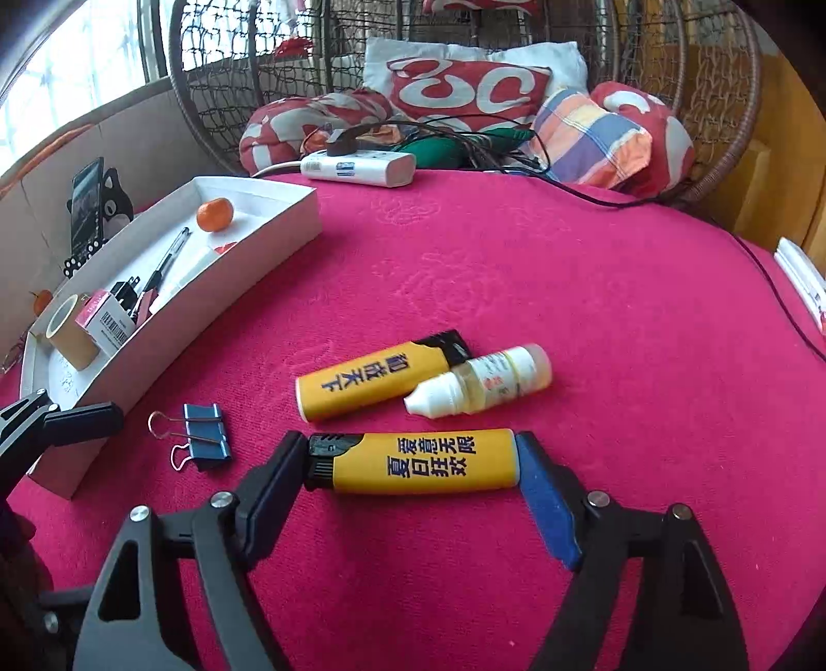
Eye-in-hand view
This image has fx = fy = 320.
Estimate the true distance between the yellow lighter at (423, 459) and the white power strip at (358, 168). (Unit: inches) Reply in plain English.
A straight line from the yellow lighter at (423, 459) to the white power strip at (358, 168) would be 11.3 in long.
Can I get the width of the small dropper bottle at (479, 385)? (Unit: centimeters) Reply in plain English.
The breadth of the small dropper bottle at (479, 385) is about 2.2 cm.
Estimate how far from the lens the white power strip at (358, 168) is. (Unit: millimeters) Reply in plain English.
The camera sees the white power strip at (358, 168) at a depth of 282 mm.
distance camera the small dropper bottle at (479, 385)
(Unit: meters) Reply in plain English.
From where the picture was taken, the small dropper bottle at (479, 385) is about 0.123 m away.
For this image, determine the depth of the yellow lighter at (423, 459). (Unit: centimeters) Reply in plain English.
In this image, the depth of the yellow lighter at (423, 459) is roughly 10.7 cm.
